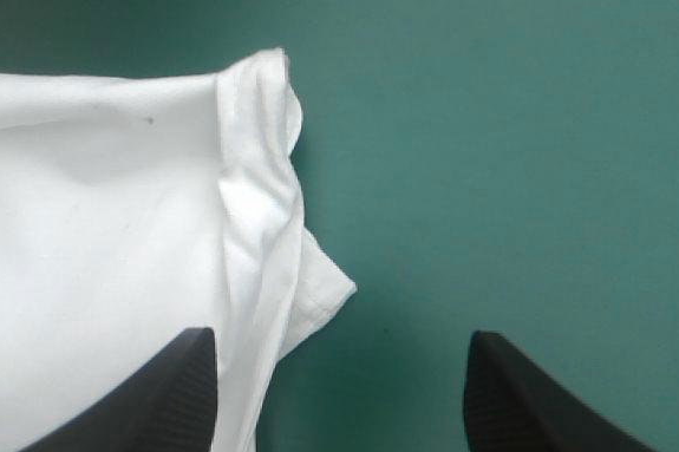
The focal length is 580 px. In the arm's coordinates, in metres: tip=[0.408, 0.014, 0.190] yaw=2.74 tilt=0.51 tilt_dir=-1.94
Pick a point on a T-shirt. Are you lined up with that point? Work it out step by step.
T-shirt: pixel (130, 209)
Where the gripper would land: (340, 338)
Error right in the image ~ -0.085 m
Error up in the image ~ 0.049 m
Image right, in the arm's axes = (cos(yaw), sin(yaw)) = (cos(2.74), sin(2.74)) = (-0.920, 0.391)
Image up, in the arm's axes = (-sin(yaw), cos(yaw)) = (-0.391, -0.920)
Move = error right * image right + error up * image up = -0.085 * (-0.920, 0.391) + 0.049 * (-0.391, -0.920) = (0.059, -0.078) m
New position = tip + move = (0.408, 0.014) + (0.059, -0.078) = (0.467, -0.064) m
Length of the move = sqrt(0.059**2 + (-0.078)**2) = 0.098 m
Lined up (within 0.02 m)? 0.098 >= 0.02, so no
